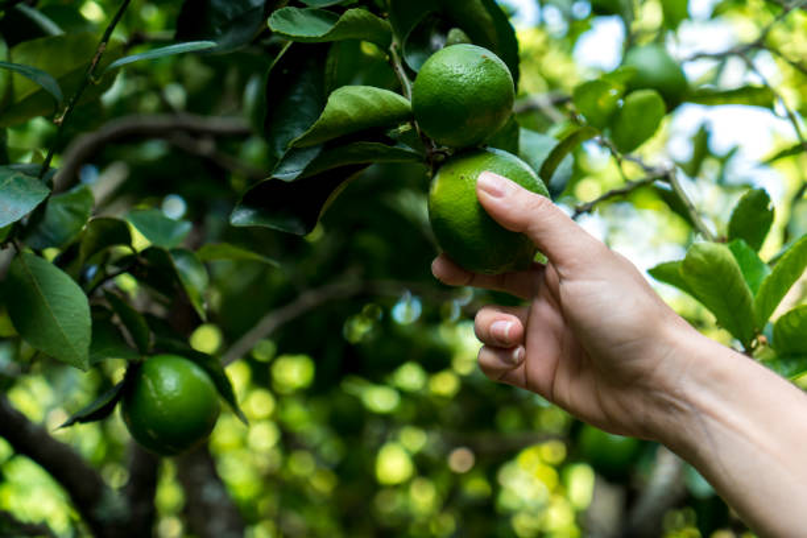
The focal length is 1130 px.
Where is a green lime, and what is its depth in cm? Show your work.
Location: (474, 219)
Edges: (468, 150), (489, 273)
Size in the image = sqrt((489 - 468)^2 + (273 - 150)^2) = 125 px
Physical size: about 6.0 cm
Distance from the camera = focal length * physical size / size in the image = 1130 * 6.0 / 125 = 54.2 cm
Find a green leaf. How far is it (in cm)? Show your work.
Location: (340, 158)
Edges: (273, 170), (419, 153)
Size in the image = sqrt((419 - 273)^2 + (170 - 153)^2) = 147 px
Physical size: about 6.8 cm
Distance from the camera = focal length * physical size / size in the image = 1130 * 6.8 / 147 = 52.3 cm
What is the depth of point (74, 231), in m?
0.616
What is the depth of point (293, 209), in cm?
54.5
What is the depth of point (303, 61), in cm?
56.1
